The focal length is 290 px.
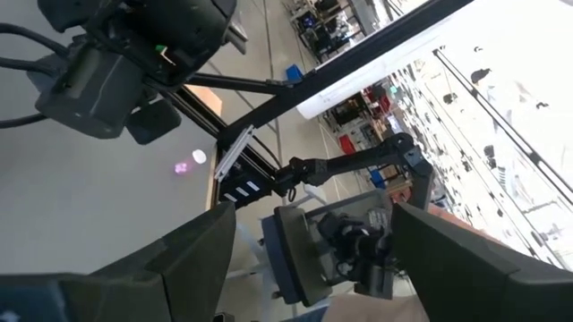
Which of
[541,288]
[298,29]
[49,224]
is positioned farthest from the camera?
[298,29]

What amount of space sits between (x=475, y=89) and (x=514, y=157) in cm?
110.5

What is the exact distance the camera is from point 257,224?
217.3 centimetres

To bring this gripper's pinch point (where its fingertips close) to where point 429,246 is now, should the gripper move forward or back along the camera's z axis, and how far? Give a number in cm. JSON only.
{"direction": "back", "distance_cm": 2.7}

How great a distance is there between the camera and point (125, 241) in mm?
401

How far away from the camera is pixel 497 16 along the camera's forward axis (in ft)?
12.027

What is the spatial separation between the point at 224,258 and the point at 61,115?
20.0cm

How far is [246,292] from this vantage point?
5.773ft

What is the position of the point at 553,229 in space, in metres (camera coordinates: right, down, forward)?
(3.450, 0.856, 3.740)

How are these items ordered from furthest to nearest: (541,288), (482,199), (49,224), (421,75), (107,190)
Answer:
1. (421,75)
2. (482,199)
3. (107,190)
4. (49,224)
5. (541,288)

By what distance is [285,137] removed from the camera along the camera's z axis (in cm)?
360.9

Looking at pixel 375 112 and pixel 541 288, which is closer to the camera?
pixel 541 288

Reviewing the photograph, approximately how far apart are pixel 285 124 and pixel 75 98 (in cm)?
363.5

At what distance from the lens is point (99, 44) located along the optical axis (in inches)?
8.57

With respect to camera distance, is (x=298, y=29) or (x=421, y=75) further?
(x=298, y=29)

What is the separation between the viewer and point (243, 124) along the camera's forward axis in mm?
687

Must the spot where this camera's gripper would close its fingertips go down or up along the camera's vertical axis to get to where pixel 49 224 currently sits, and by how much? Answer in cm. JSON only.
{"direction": "down", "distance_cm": 5.1}

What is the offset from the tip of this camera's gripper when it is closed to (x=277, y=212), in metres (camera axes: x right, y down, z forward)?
(-0.072, 0.258, 1.545)

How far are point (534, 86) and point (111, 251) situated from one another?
4603 millimetres

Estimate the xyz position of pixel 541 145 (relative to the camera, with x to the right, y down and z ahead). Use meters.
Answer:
(3.197, -0.234, 3.635)

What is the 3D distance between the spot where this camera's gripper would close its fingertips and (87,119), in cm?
19.7

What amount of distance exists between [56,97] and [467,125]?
523.4 cm

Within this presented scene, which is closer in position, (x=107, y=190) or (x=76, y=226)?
(x=76, y=226)

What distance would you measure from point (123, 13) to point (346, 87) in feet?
13.834

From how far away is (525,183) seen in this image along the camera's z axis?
3.914 m

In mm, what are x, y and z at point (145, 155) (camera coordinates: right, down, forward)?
(-247, -15, 497)

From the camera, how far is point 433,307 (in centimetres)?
8.1
